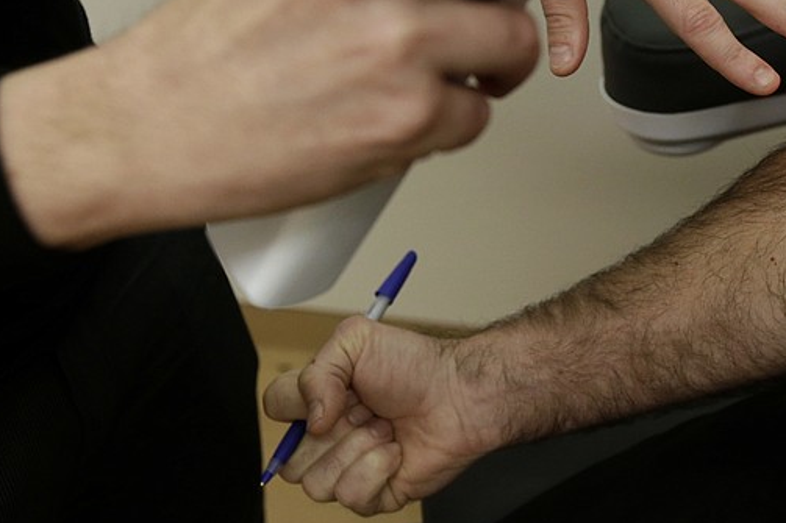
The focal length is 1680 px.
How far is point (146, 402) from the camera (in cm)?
80.0
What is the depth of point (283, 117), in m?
0.528
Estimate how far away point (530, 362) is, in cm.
82.0
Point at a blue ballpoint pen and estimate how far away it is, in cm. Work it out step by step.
Position in the image: (371, 313)
Opposite edges: (261, 484), (414, 253)
Span in pixels = √((414 - 261)² + (484 - 253)²) = 277 px
Real span ≈ 13.4 cm
Depth = focal length × real span / span in pixels = 1680 × 13.4 / 277 = 81.3 cm
